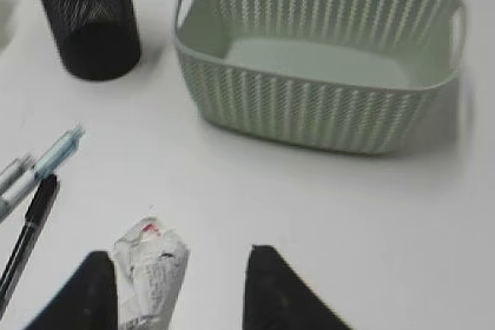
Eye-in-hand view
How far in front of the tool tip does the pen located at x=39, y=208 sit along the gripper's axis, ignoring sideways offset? Roughly 29.1 centimeters.
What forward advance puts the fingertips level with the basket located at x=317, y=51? About 42.2 centimeters along the axis.
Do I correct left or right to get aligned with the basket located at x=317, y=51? The answer is right.
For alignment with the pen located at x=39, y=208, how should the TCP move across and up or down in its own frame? The sideways and vertical offset from the gripper's axis to the pen located at x=39, y=208 is 10.3 centimeters to the left and 13.1 centimeters down.
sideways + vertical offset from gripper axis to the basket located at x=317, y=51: You'd move 13.1 centimeters to the right and 4.3 centimeters down.
